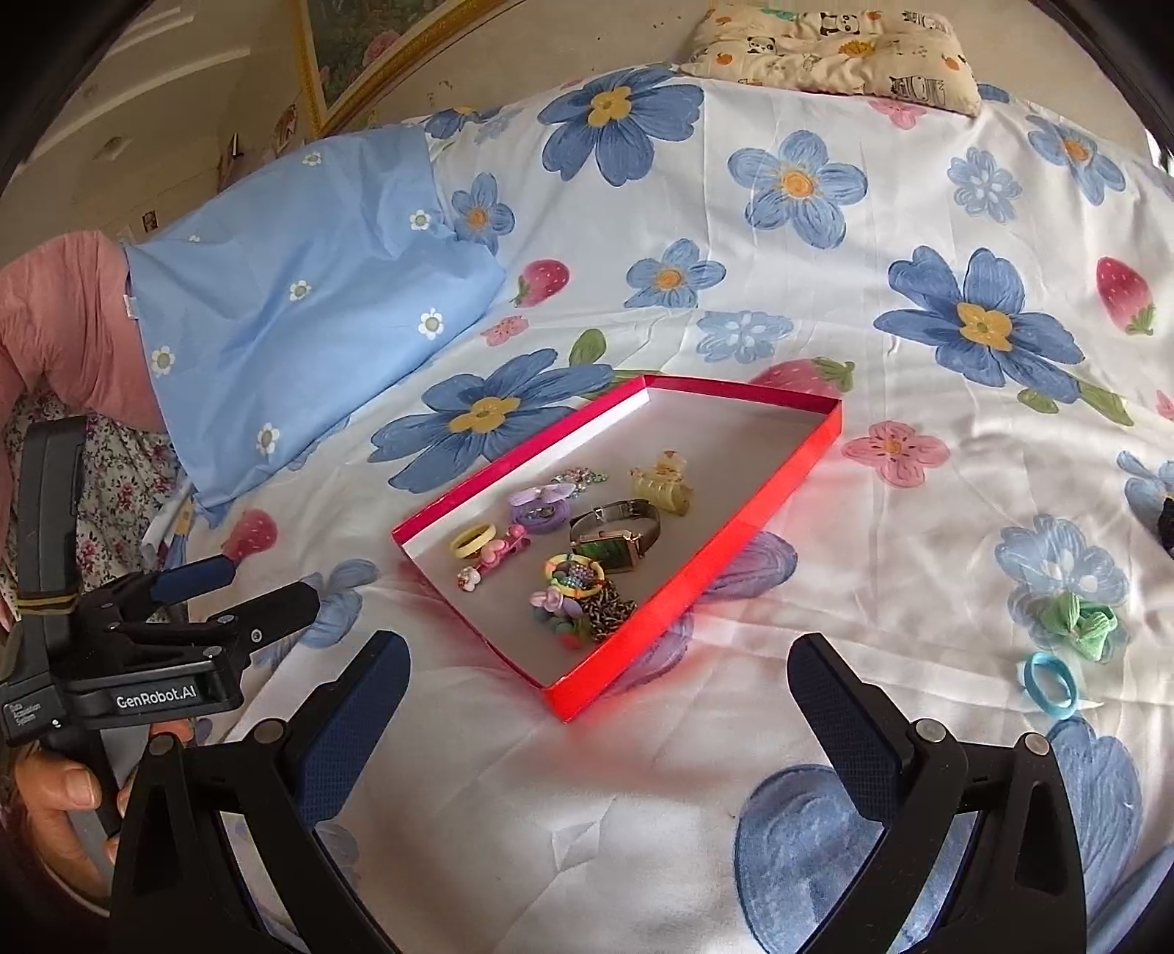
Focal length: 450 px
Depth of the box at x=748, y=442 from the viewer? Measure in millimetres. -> It's roughly 331 millimetres from the lens.
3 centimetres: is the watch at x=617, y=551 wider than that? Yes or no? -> yes
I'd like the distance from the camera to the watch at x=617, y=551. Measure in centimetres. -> 25.2 centimetres from the camera.
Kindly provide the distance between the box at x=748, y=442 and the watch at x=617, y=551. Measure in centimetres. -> I'd say 15.1 centimetres.
